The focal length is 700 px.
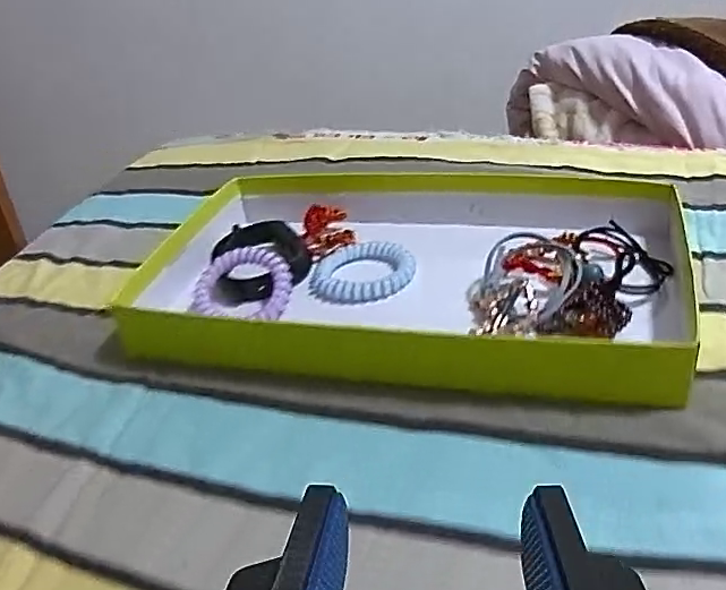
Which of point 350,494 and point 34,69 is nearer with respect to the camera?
point 350,494

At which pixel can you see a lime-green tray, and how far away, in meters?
(411,355), 0.292 meters

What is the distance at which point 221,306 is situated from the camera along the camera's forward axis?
379 mm

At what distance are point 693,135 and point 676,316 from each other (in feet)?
1.148

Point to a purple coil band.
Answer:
(245,283)

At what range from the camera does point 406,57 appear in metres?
1.390

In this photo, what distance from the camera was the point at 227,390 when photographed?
32.3cm

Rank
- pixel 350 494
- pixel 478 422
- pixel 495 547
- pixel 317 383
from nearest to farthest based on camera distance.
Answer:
pixel 495 547 < pixel 350 494 < pixel 478 422 < pixel 317 383

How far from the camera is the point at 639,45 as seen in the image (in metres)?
0.695

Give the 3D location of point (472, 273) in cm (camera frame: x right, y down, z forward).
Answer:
(5.9, -1.2, 37.2)

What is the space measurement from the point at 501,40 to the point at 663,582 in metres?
1.369

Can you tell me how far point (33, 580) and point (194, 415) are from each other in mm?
107

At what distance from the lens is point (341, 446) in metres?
0.282

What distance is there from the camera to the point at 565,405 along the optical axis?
0.280 m

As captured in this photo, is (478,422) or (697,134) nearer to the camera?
(478,422)

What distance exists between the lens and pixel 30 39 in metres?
1.239

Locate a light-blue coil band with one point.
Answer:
[364,273]

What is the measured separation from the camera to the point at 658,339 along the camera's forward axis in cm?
30.3

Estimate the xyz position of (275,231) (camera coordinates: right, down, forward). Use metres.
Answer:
(-0.052, -0.037, 0.409)

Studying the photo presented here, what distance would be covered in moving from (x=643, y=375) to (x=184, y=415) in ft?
0.668
